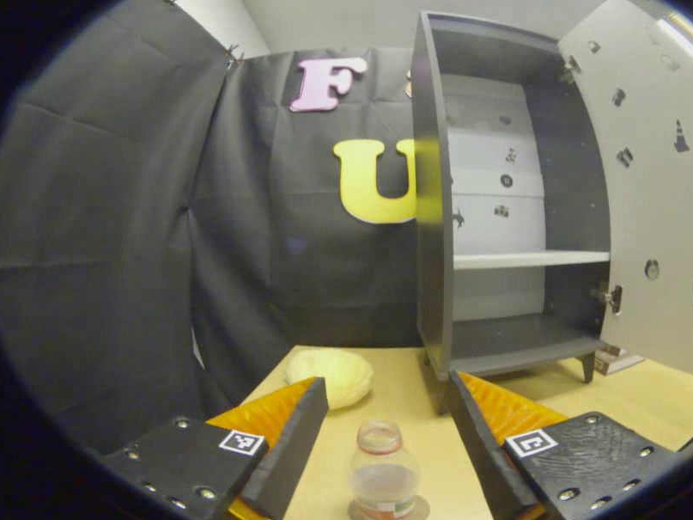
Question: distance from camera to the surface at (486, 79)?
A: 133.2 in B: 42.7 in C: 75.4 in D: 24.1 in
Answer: D

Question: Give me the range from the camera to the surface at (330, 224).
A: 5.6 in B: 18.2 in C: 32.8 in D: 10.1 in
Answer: C

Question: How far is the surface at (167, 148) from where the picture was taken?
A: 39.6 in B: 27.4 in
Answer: B

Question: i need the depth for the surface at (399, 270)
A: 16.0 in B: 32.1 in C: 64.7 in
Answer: B

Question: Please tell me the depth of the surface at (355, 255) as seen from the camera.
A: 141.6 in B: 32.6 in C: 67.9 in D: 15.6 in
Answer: B

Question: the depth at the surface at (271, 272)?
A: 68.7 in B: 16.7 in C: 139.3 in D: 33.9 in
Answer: D

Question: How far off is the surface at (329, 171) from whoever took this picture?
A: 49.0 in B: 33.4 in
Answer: B

